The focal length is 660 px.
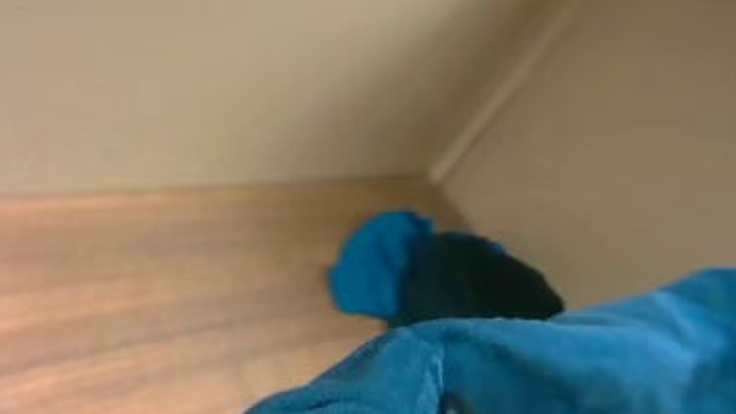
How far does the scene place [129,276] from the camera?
79.8 cm

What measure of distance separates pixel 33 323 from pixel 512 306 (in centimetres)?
68.4

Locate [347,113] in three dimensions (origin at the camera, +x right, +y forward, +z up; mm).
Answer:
(-28, 1005, 142)

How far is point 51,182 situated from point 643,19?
2.824 ft

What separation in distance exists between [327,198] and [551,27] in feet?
1.56

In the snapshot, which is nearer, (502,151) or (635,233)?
(635,233)

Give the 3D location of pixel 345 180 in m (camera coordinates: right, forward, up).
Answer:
(-0.035, 1.136, 0.046)

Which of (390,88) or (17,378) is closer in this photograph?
(17,378)

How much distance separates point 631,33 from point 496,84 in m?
0.25

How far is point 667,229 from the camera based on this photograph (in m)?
0.98

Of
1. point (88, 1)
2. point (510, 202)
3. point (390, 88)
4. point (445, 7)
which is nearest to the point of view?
point (88, 1)

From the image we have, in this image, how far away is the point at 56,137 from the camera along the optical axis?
76.0cm

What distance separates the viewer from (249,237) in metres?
0.94

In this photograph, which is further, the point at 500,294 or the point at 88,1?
the point at 500,294

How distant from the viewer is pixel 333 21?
0.83m

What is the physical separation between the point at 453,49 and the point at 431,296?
14.96 inches

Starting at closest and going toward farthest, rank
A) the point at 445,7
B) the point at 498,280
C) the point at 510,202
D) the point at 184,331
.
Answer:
the point at 184,331, the point at 445,7, the point at 498,280, the point at 510,202

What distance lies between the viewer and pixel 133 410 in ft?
2.24

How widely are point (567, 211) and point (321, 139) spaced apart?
1.443 ft

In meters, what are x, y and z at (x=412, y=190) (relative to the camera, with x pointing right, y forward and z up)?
(0.085, 1.219, 0.030)

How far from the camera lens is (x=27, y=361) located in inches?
26.43

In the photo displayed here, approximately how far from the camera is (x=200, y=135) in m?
0.88

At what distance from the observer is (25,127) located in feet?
2.39
